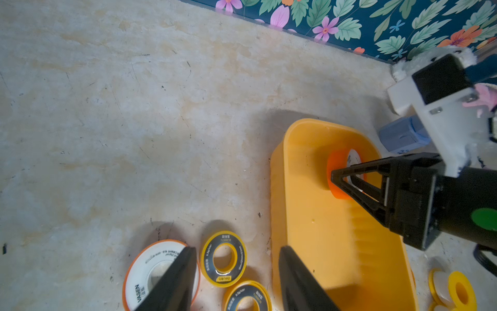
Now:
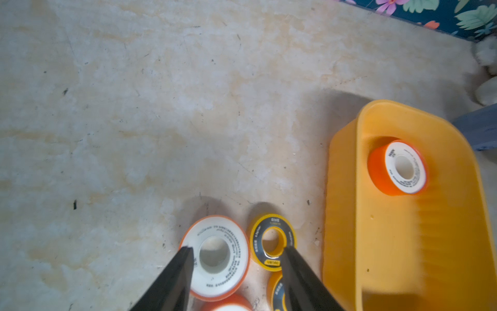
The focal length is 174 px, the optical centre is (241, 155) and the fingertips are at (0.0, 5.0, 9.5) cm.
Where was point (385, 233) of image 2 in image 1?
[325, 233]
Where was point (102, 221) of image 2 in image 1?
[39, 263]
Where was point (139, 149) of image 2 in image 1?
[83, 180]
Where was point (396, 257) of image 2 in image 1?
[337, 253]
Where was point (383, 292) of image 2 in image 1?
[328, 287]
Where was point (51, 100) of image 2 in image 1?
out of view
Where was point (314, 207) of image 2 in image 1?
[265, 218]
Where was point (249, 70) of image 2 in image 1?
[200, 95]
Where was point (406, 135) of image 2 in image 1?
[330, 147]
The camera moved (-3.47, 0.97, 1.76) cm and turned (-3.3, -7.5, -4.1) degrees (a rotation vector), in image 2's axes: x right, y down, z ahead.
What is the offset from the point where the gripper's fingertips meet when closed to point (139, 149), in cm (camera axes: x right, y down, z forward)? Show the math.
Same point in image 1: (83, 180)
Lens distortion: small
Without the rotation = (83, 180) rotated by (3.3, 7.5, 4.1) degrees = (120, 158)
Disparity in x = 120 - 139 = -19 px
Pixels from centre = 120 - 241 = -121 px
Depth = (focal length * move right - pixels from centre * move ahead) / disparity = (174 * (-3.47) - (-121) * 1.76) / (-19) = (-603.78 - (-212.96)) / (-19) = -390.82 / (-19) = 20.6 cm
Right of the camera = (x - centre x) * depth / focal length = (139 - 241) * 20.6 / 174 = -12.1 cm
Down from the camera = (y - centre y) * depth / focal length = (149 - 155) * 20.6 / 174 = -0.7 cm
From the fingertips = (right, down, depth) - fingertips = (-12.1, -0.7, 20.6) - (0.0, 5.0, 9.5) = (-12.1, -5.7, 11.1) cm
Between the fingers? no
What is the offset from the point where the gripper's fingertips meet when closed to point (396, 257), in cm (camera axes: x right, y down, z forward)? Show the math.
Same point in image 1: (337, 253)
Lens distortion: small
Without the rotation = (337, 253) rotated by (3.3, 7.5, 4.1) degrees = (358, 255)
Disparity in x = 358 - 396 = -38 px
Pixels from centre = 358 - 241 = 117 px
Depth = (focal length * move right - pixels from centre * move ahead) / disparity = (174 * (-3.47) - 117 * 1.76) / (-38) = (-603.78 - 205.92) / (-38) = -809.7 / (-38) = 21.3 cm
Right of the camera ~ 19.1 cm
Down from the camera ~ 11.7 cm
From the fingertips = (right, down, depth) - fingertips = (19.1, 11.7, 21.3) - (0.0, 5.0, 9.5) = (19.1, 6.7, 11.8) cm
Between the fingers? no
